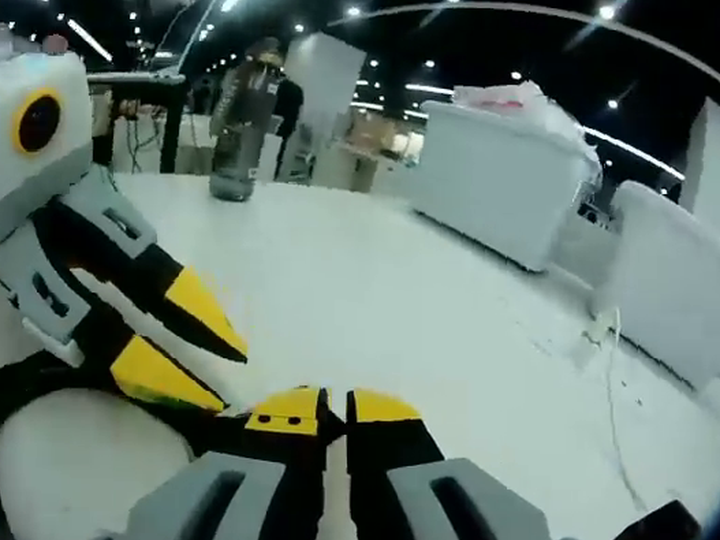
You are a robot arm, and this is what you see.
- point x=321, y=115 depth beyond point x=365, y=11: 64.3 inches
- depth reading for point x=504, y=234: 21.3 inches
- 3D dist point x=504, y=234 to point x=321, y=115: 188.8 inches
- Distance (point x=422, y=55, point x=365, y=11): 55.2 inches
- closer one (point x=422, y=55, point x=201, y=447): Point x=201, y=447
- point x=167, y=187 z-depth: 14.5 inches
